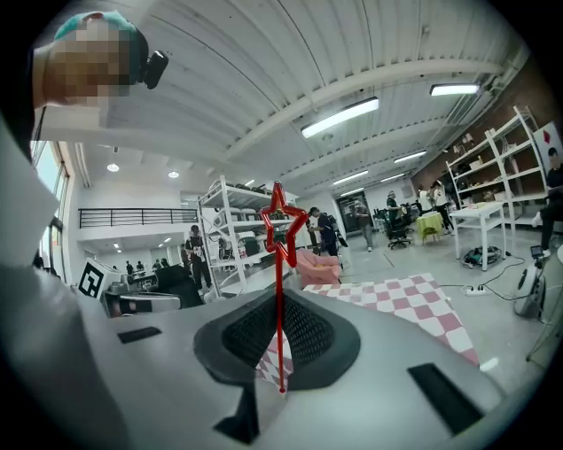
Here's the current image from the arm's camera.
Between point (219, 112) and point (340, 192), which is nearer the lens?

Point (219, 112)

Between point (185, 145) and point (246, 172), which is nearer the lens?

Point (185, 145)

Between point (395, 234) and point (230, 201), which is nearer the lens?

Point (230, 201)

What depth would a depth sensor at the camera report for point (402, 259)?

Approx. 2.31 m

